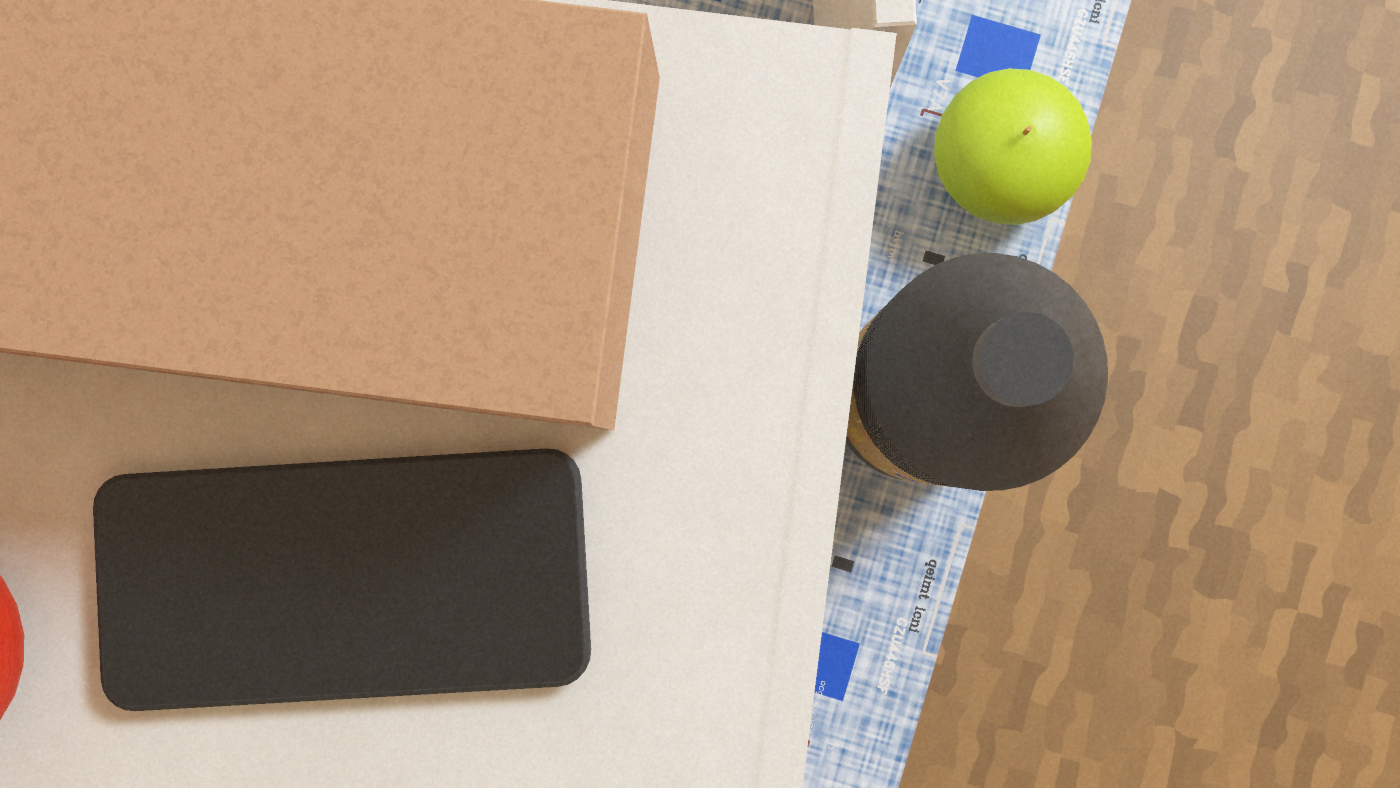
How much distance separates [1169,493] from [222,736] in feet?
4.005

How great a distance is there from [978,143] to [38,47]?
44.7cm

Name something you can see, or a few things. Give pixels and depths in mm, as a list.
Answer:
- bottle [977,376]: 527 mm

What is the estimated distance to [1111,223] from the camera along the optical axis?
1.588 m

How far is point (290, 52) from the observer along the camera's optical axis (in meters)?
0.450

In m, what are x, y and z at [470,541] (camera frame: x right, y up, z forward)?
(-0.073, -0.047, 0.513)

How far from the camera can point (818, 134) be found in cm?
52.4

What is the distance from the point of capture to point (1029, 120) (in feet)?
2.496

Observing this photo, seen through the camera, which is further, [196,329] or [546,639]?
[546,639]

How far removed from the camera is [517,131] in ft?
1.469

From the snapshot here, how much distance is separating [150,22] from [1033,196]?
17.60 inches

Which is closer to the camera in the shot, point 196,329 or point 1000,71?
point 196,329

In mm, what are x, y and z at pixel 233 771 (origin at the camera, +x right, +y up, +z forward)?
(-150, -122, 520)

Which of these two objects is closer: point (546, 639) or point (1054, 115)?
point (546, 639)

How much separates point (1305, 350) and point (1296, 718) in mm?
358

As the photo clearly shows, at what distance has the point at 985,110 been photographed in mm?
766

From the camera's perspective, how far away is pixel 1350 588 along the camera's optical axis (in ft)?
5.148

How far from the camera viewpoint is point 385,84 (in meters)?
0.449
